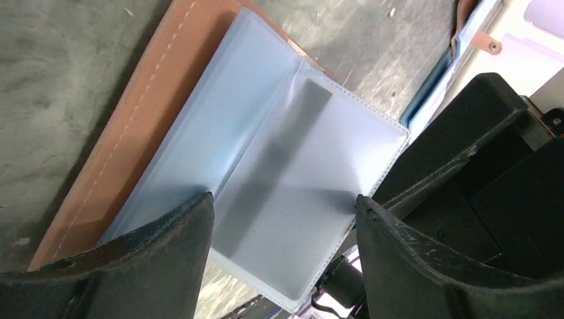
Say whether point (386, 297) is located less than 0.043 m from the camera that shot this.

no

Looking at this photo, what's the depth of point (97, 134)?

around 0.098 m

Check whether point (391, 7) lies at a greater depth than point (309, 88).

yes

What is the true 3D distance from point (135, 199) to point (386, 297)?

around 0.083 m

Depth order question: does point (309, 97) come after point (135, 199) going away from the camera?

yes

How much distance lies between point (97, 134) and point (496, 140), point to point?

around 0.149 m

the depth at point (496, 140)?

around 0.146 m

